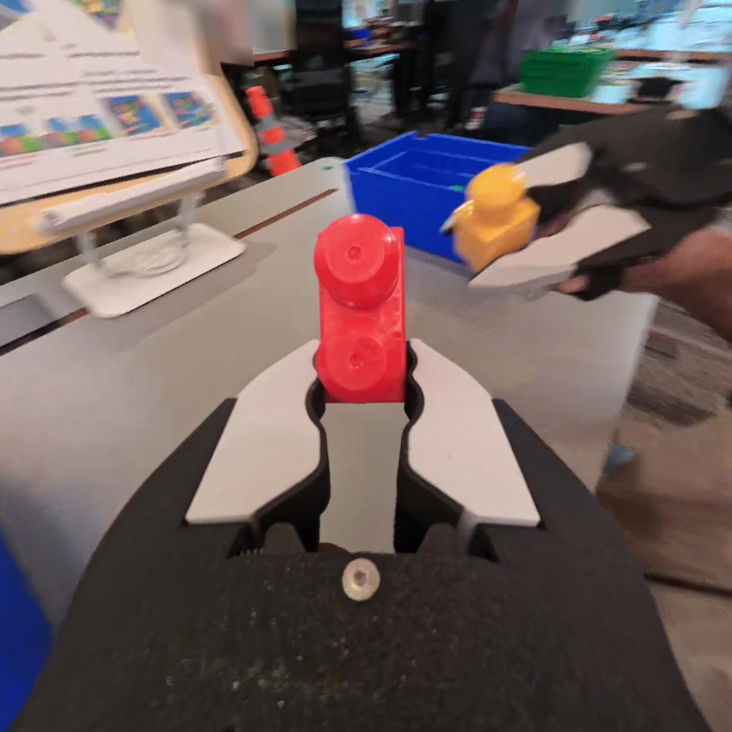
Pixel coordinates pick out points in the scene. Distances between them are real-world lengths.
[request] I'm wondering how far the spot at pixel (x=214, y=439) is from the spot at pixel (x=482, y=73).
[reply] It comes to 247.3cm.
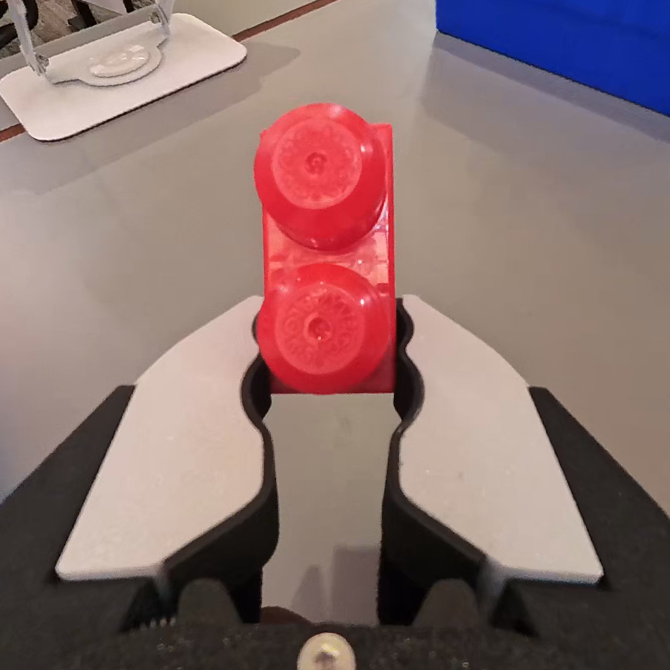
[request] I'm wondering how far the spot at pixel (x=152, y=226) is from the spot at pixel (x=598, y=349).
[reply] It comes to 30.1cm.
